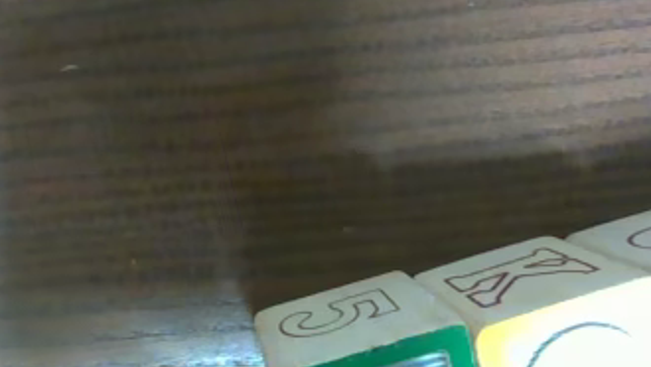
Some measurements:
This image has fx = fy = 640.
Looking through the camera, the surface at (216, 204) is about 11.6 cm away.
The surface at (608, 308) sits 9.9 cm from the camera.
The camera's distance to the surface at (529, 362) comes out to 9.8 cm.
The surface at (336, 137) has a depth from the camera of 11.9 cm.
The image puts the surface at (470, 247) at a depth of 12.7 cm.
